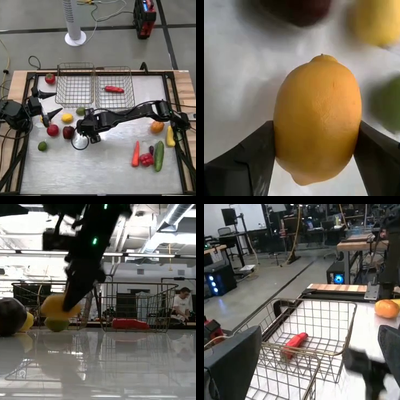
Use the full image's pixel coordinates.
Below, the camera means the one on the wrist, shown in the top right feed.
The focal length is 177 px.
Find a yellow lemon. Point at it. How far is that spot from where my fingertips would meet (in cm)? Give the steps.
Where the fingertips would meet: pixel (312, 128), depth ≈ 10.9 cm
Yellow lemon: pixel (317, 116), depth ≈ 8.2 cm
Ahead = object depth - fingertip depth = 8.2 - 10.9 = -2.7 cm
Right of the fingertips ≈ 0.0 cm
Down from the fingertips ≈ -1.0 cm
Total distance = √(ahead² + right² + down²) = √((-2.7)² + 0.0² + (-1.0)²) = 2.9 cm
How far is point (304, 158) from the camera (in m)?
0.09
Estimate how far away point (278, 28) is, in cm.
16.9
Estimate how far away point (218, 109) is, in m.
0.15
